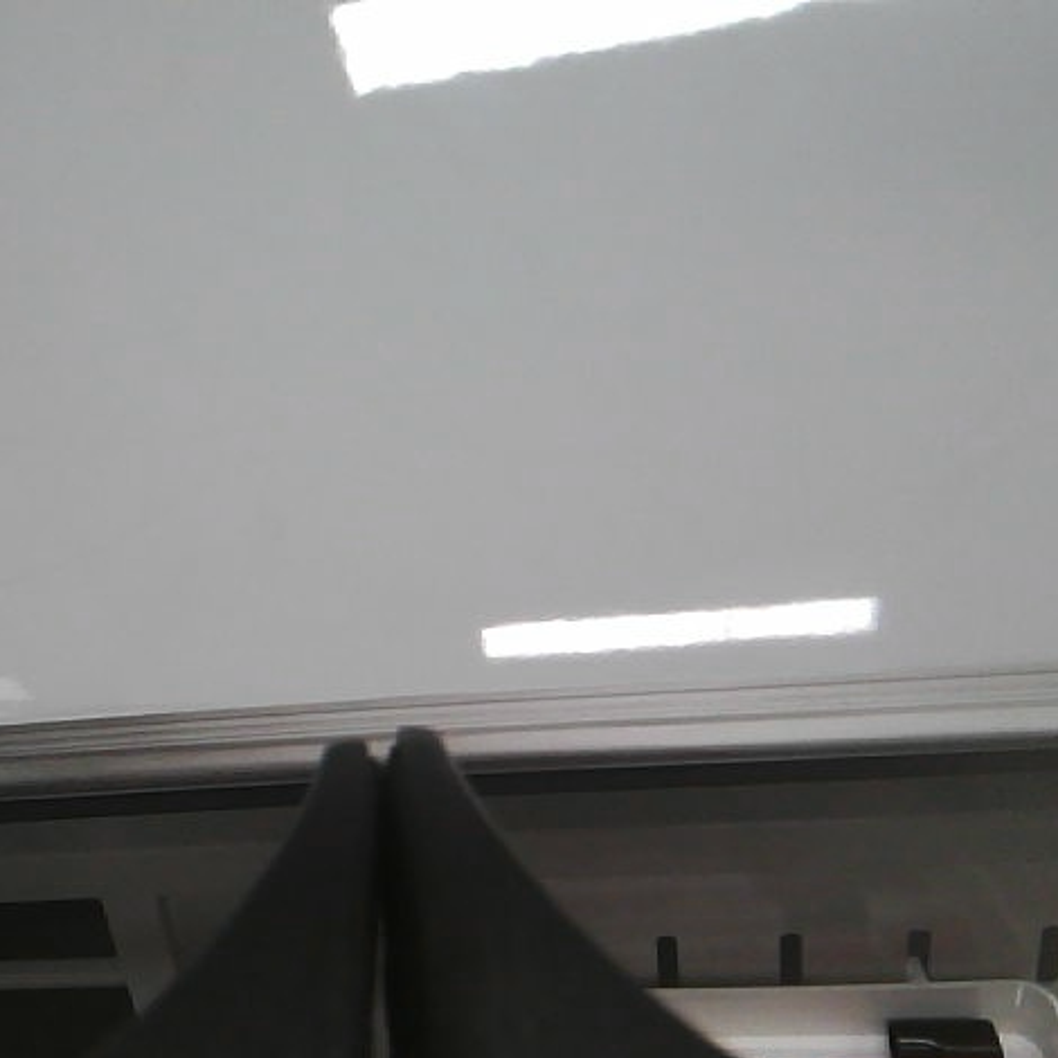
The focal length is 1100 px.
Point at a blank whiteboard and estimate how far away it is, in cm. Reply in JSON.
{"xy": [379, 363], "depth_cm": 32.4}
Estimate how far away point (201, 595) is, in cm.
32.5
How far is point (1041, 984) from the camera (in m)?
0.361
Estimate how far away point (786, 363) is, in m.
0.303
